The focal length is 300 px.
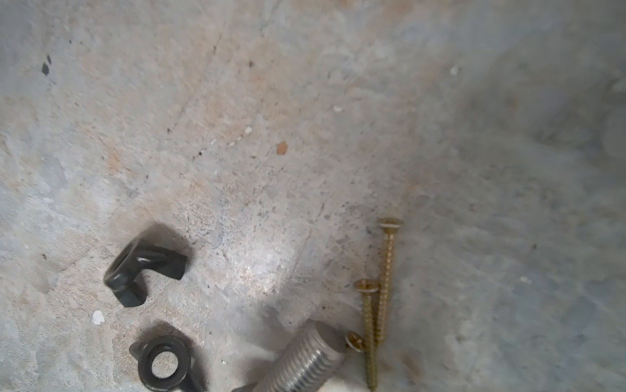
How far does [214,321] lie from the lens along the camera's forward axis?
11.2 cm

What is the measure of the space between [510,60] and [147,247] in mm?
115

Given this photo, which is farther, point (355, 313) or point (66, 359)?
point (66, 359)

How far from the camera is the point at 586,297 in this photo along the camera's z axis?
0.090 meters

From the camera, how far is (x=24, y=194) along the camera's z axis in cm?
12.2

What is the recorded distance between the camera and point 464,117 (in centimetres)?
8.9

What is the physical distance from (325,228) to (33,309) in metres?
0.165

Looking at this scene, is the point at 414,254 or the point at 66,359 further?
the point at 66,359

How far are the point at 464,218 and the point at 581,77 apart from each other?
3.5cm

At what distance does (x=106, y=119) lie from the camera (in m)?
0.108

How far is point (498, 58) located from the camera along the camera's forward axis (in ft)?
0.282

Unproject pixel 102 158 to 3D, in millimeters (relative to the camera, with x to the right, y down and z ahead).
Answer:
(-84, -14, 110)

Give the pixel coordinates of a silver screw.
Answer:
[296, 366]

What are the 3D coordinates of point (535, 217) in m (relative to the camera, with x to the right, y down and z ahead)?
(0.055, 0.006, 0.089)

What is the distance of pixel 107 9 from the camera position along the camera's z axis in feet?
0.332

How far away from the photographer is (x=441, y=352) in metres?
0.098

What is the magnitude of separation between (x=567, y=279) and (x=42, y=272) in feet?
0.670
